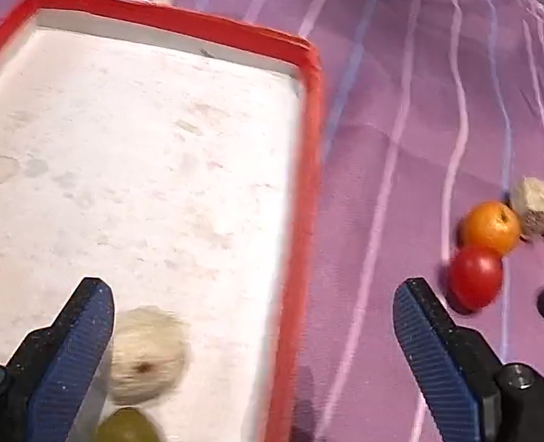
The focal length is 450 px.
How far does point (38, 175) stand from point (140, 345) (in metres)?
0.119

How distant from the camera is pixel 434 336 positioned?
0.093 m

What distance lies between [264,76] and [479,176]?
15.9 centimetres

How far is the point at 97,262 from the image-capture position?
0.643ft

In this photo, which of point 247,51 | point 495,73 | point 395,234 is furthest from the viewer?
point 495,73

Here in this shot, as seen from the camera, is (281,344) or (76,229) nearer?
(281,344)

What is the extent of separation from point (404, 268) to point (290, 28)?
0.633ft

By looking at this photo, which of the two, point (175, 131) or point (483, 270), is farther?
point (175, 131)

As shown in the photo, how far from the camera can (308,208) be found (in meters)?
0.205

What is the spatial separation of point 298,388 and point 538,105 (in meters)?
0.316

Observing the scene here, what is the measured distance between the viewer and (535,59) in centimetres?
37.9

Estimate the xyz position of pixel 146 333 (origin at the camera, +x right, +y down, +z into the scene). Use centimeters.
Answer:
(-4.4, 4.0, 15.2)

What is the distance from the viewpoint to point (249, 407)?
6.98 inches

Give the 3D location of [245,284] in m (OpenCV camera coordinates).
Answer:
(-0.012, 0.030, 0.207)

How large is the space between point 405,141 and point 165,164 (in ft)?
0.495

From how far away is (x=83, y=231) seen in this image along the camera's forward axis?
0.663 ft

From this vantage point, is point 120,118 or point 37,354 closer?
point 37,354

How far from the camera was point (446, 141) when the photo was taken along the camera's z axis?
0.286 m

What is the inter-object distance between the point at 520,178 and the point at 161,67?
258 mm

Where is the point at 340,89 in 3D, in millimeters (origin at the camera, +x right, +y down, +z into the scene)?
(46, -87, 290)

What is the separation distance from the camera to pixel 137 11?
264mm

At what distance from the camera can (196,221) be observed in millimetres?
219

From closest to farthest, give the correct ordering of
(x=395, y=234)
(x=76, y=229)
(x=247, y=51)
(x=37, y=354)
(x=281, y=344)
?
(x=37, y=354)
(x=281, y=344)
(x=76, y=229)
(x=395, y=234)
(x=247, y=51)
